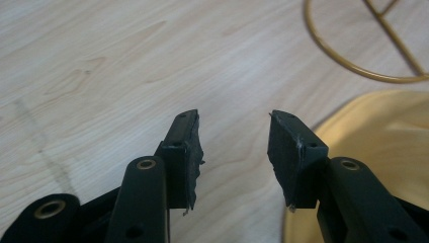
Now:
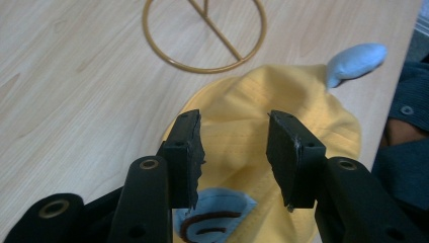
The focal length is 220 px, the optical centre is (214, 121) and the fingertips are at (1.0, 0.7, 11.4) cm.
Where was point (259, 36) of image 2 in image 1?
out of view
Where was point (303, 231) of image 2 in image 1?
out of view
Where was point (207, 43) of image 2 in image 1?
[378, 45]
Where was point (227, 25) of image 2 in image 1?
[405, 33]
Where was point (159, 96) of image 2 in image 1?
[309, 87]
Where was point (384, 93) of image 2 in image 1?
out of view
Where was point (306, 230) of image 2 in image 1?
out of view
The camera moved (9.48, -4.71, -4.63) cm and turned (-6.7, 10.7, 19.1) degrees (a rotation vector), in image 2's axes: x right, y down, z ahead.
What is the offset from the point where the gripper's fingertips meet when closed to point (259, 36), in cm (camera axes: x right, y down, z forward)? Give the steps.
In image 1: out of view, so can't triangulate
Depth ≈ 28.9 cm
Right of the camera = (x − centre x) × depth ÷ focal length = (259 − 214) × 28.9 ÷ 220 = 5.9 cm
Down from the camera = (y − centre y) × depth ÷ focal length = (36 − 121) × 28.9 ÷ 220 = -11.2 cm
From the fingertips = (right, down, depth) − fingertips = (5.9, -11.2, 28.9) − (1.0, 0.7, 11.4) = (4.9, -11.9, 17.5) cm
Is that point where the fingertips would close? no
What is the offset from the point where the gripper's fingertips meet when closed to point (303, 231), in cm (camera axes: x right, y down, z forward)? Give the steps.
In image 1: out of view, so can't triangulate
Depth ≈ 14.4 cm
Right of the camera = (x − centre x) × depth ÷ focal length = (303 − 214) × 14.4 ÷ 220 = 5.8 cm
Down from the camera = (y − centre y) × depth ÷ focal length = (231 − 121) × 14.4 ÷ 220 = 7.2 cm
From the fingertips = (right, down, depth) − fingertips = (5.8, 7.2, 14.4) − (1.0, 0.7, 11.4) = (4.8, 6.5, 3.0) cm
Is that point where the fingertips would close? no
